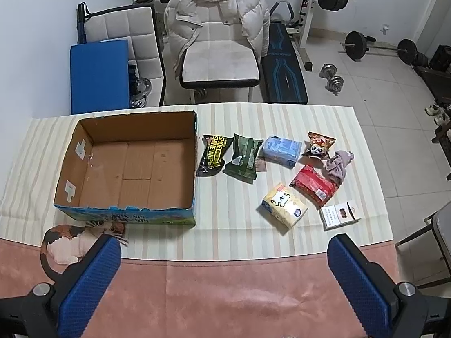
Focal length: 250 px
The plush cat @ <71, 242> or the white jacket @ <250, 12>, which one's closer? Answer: plush cat
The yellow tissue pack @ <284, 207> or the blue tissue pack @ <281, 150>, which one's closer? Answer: yellow tissue pack
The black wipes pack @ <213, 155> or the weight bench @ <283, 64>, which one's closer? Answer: black wipes pack
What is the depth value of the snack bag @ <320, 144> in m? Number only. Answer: 0.663
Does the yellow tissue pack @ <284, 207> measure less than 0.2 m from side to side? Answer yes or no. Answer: Yes
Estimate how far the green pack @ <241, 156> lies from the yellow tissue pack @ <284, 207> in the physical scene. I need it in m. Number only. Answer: 0.173
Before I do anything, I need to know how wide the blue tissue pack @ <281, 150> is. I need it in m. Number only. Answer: 0.073
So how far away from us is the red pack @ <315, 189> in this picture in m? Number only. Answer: 0.614
